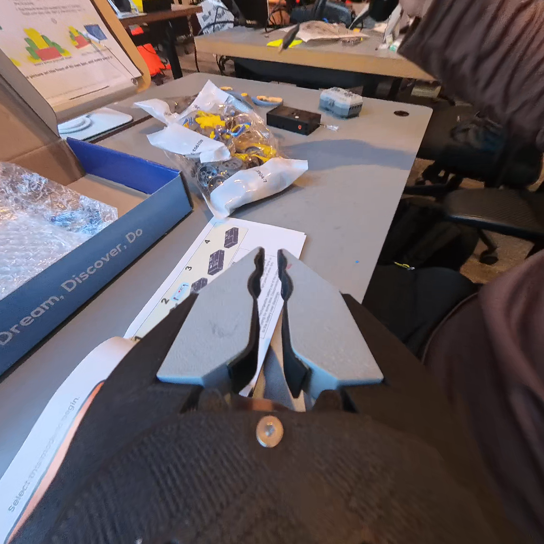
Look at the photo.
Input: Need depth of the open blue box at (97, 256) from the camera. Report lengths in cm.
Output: approximately 23 cm
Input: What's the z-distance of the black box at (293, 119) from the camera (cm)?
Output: approximately 47 cm
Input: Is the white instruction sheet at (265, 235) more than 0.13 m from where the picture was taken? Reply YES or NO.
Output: YES
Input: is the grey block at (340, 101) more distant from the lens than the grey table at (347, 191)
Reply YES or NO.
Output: YES
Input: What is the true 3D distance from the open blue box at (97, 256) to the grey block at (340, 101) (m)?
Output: approximately 0.57 m
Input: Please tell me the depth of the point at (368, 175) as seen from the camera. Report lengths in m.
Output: approximately 0.38 m
